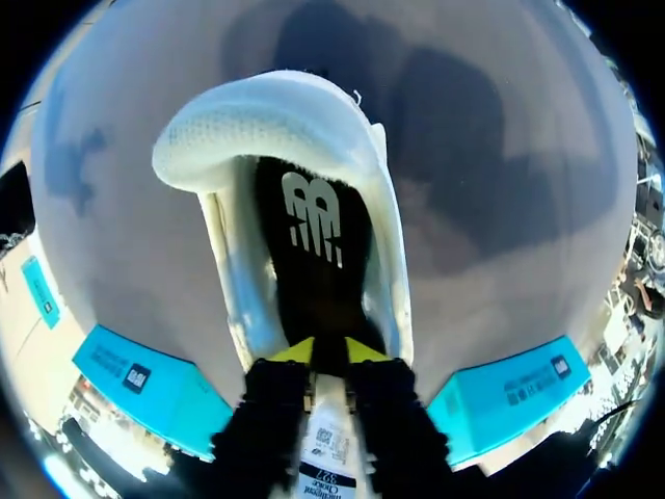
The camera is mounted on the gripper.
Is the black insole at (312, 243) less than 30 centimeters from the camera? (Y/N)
Y.

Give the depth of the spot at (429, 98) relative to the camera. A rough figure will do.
11 centimeters from the camera.

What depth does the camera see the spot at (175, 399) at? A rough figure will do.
Close to 21 centimeters.

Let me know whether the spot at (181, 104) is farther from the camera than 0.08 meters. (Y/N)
Y.

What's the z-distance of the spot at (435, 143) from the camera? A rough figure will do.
I'd estimate 13 centimeters.

